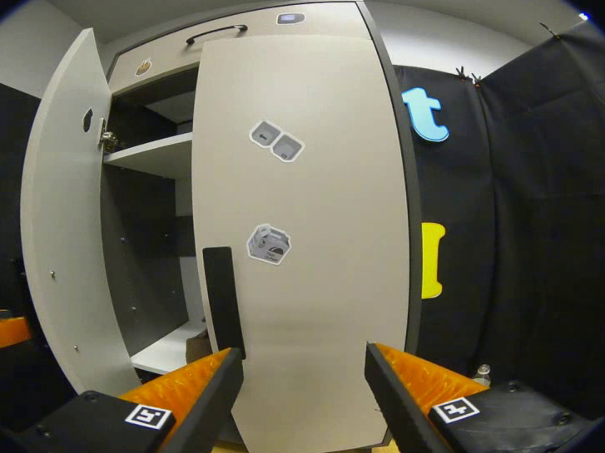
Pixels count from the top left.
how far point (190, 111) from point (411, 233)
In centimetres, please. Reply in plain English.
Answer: Point (190, 111) and point (411, 233) sit about 58.6 cm from each other.
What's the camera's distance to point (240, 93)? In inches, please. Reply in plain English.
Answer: In this image, the depth of point (240, 93) is roughly 11.5 in.
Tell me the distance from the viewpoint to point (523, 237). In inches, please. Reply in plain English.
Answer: In this image, the depth of point (523, 237) is roughly 30.1 in.
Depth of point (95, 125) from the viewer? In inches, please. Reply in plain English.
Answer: The z-distance from the camera to point (95, 125) is 13.4 in.
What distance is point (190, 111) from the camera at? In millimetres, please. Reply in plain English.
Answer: The distance from the camera to point (190, 111) is 562 mm.
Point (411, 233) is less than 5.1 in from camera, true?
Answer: no
